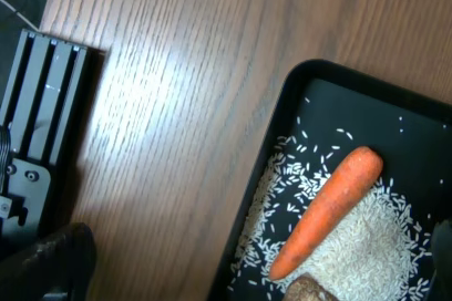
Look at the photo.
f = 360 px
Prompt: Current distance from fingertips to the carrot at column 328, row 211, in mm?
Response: The carrot at column 328, row 211 is 202 mm away.

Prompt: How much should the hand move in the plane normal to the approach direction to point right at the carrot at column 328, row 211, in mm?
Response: Move the gripper 51 mm right and 124 mm down.

